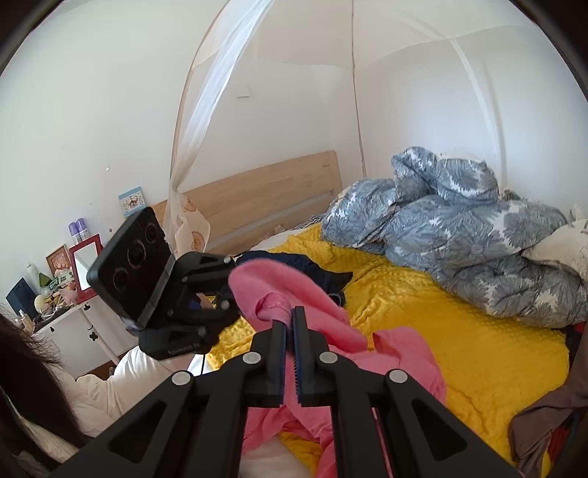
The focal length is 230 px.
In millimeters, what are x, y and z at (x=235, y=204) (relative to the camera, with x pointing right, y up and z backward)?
(-288, 255, -1192)

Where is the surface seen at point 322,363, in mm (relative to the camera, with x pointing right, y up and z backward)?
(13, -43, -79)

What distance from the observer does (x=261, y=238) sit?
52.55 inches

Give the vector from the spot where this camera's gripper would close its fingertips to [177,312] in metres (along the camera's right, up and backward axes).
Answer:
(-0.083, -0.009, -0.021)

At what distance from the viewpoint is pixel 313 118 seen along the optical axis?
4.461 ft

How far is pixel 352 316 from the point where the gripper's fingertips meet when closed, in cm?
47.0

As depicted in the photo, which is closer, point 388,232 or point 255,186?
point 388,232

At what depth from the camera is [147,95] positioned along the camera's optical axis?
77.1 cm

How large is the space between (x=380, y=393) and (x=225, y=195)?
119.4 cm

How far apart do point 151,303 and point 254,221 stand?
3.795ft

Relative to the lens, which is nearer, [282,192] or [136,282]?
[136,282]

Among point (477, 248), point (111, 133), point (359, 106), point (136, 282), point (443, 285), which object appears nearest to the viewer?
point (136, 282)

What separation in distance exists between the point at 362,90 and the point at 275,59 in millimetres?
638

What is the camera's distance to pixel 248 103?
1096mm

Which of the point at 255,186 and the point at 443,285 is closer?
the point at 443,285

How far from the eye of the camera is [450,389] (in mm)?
292

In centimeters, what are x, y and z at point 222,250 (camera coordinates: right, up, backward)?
(-35.9, 0.8, -120.8)

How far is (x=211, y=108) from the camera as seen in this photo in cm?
44.3

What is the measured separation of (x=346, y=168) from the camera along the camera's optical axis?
5.039ft

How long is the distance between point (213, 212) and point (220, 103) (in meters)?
0.62

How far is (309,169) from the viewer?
142.4 centimetres

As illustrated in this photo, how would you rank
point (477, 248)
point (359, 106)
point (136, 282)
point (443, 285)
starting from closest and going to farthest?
point (136, 282) → point (477, 248) → point (443, 285) → point (359, 106)

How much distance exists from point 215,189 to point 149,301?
1059mm

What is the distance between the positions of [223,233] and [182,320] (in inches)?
42.76

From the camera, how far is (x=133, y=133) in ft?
2.61

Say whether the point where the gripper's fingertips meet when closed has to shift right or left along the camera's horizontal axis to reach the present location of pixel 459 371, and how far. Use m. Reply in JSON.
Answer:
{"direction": "right", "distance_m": 0.349}

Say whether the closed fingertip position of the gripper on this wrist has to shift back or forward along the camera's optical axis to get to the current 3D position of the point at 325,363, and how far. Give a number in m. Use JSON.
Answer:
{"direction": "back", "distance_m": 0.051}
